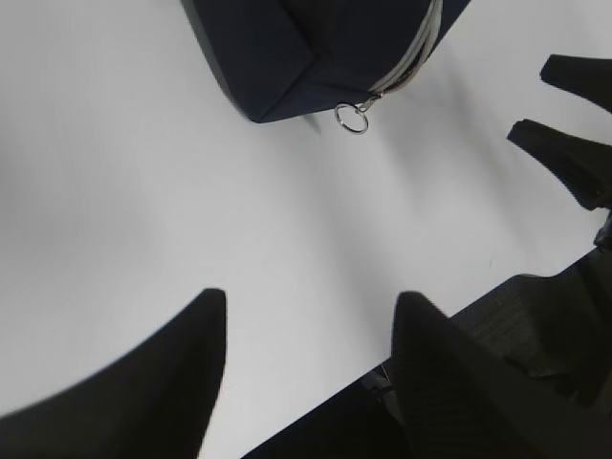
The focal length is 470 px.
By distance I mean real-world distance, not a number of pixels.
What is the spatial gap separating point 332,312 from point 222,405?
0.112 m

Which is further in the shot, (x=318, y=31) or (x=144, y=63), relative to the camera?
(x=144, y=63)

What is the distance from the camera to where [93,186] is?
1.121 ft

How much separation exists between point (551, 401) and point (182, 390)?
0.196 ft

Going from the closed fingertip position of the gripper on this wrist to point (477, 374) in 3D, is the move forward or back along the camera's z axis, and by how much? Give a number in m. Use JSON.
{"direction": "back", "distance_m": 0.040}

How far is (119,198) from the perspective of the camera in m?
0.347

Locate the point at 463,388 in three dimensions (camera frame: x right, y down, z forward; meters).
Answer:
(0.026, 0.028, 0.077)

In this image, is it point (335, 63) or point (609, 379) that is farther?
point (609, 379)

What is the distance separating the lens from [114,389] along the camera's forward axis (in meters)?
0.071

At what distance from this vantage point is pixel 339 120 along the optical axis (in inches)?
14.97

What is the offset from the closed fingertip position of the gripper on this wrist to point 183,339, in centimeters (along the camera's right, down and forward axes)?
(-2.5, -0.8, -3.2)

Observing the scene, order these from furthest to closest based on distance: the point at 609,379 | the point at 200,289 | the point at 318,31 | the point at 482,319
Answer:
the point at 482,319 → the point at 609,379 → the point at 200,289 → the point at 318,31

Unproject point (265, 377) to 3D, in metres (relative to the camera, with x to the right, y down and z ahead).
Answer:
(-0.031, 0.126, 0.365)

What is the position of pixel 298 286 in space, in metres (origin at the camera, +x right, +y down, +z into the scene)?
(-0.006, 0.060, 0.386)

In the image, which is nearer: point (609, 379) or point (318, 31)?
point (318, 31)

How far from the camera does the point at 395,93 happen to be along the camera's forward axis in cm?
45.3

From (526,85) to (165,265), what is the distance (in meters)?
0.423

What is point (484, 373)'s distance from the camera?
0.264 feet

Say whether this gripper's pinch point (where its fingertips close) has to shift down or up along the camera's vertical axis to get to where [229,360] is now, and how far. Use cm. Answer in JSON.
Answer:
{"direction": "down", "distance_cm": 7.9}

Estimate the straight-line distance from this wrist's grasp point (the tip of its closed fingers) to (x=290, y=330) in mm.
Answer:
265

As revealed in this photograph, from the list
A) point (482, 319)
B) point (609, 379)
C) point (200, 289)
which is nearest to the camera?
point (200, 289)

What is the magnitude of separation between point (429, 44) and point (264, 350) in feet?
0.815

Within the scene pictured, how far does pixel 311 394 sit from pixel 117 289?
0.170m

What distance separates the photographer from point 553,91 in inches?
20.92

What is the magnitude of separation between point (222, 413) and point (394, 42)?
0.282m

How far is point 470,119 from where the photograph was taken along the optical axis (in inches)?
18.97

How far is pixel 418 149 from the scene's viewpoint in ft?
1.483
